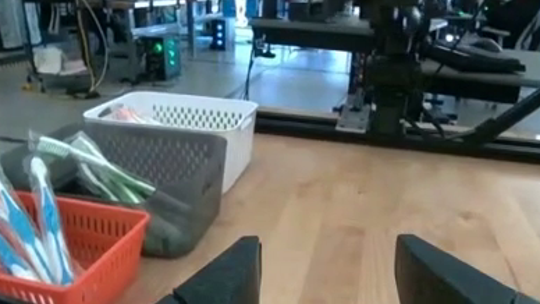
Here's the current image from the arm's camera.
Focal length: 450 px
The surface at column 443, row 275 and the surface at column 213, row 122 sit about 59.4 centimetres from each other.
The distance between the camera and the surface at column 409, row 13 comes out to 60.5 centimetres.
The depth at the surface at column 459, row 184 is 60.4 centimetres.
